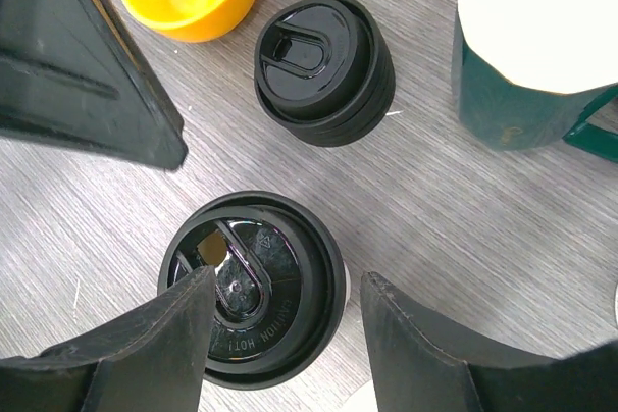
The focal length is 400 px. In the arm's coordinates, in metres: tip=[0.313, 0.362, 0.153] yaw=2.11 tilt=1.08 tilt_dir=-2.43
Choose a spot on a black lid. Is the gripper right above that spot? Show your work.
Black lid: at (256, 296)
Where the gripper would land: (296, 283)
Offset right in the picture ≈ -0.017 m
Offset up in the picture ≈ -0.005 m
Picture right, in the arm's axes = (cos(yaw), sin(yaw)) = (cos(2.11), sin(2.11)) = (-0.513, 0.858)
Picture up, in the arm's axes = (-sin(yaw), cos(yaw)) = (-0.858, -0.513)
Move = offset right × picture right + offset up × picture up = -0.017 × (-0.513, 0.858) + (-0.005) × (-0.858, -0.513) = (0.013, -0.012) m
New position = tip + move = (0.313, 0.362) + (0.013, -0.012) = (0.326, 0.350) m
Distance to move = √(0.013² + (-0.012)²) = 0.018 m
Lined up (within 0.02 m)? 0.018 < 0.02, so yes
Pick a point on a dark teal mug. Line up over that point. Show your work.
Dark teal mug: at (521, 81)
Where the gripper would land: (296, 283)
Offset right in the picture ≈ 0.090 m
Offset up in the picture ≈ 0.078 m
Picture right, in the arm's axes = (cos(yaw), sin(yaw)) = (cos(2.11), sin(2.11)) = (-0.513, 0.858)
Picture up, in the arm's axes = (-sin(yaw), cos(yaw)) = (-0.858, -0.513)
Move = offset right × picture right + offset up × picture up = 0.090 × (-0.513, 0.858) + 0.078 × (-0.858, -0.513) = (-0.113, 0.037) m
New position = tip + move = (0.313, 0.362) + (-0.113, 0.037) = (0.200, 0.399) m
Distance to move = √((-0.113)² + 0.037²) = 0.119 m
Lined up before the move (within 0.02 m)? 0.119 ≥ 0.02, so no
